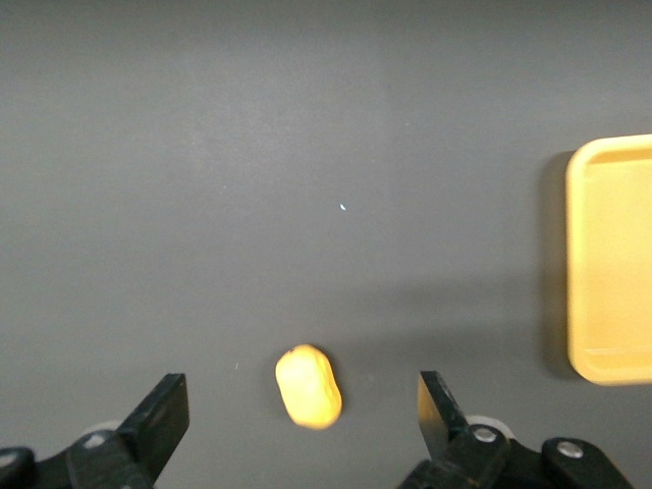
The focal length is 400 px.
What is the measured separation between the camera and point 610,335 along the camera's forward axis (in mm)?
447

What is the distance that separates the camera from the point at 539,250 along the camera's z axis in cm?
44.2

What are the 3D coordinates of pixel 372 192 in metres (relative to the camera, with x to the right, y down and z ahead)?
(0.048, -0.063, 0.441)

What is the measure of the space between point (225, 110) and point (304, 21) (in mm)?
127

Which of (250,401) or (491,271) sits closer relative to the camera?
(491,271)

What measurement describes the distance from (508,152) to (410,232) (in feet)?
0.454

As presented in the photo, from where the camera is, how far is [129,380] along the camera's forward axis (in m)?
0.477

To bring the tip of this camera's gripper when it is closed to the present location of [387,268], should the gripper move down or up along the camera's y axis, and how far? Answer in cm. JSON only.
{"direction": "up", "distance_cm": 4.0}

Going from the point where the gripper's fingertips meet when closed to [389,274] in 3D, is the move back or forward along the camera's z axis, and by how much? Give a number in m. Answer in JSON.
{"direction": "forward", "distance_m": 0.288}

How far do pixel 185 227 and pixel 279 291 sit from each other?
13.0cm

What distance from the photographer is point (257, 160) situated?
1.445ft

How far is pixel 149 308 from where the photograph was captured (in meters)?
0.465

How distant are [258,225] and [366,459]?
31.3cm

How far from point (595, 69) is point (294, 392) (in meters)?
0.472

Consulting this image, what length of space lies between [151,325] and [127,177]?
17.4 centimetres

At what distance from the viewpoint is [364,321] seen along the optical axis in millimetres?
460

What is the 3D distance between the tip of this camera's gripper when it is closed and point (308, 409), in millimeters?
283

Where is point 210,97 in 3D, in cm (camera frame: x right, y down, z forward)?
(-13.1, -16.7, 43.4)

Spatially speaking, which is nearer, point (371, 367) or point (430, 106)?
point (430, 106)

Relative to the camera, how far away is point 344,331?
1.517 feet

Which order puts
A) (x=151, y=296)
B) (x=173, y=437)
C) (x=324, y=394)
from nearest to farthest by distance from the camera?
(x=173, y=437) → (x=324, y=394) → (x=151, y=296)

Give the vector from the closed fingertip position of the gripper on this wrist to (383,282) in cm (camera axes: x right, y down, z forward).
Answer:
(7.3, -2.4, 28.9)

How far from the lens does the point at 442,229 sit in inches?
17.46

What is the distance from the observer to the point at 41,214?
45.5 cm

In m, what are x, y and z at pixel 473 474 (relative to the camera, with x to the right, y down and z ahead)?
(0.032, 0.050, 0.086)

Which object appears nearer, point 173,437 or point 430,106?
point 173,437

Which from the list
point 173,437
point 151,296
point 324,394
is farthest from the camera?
point 151,296
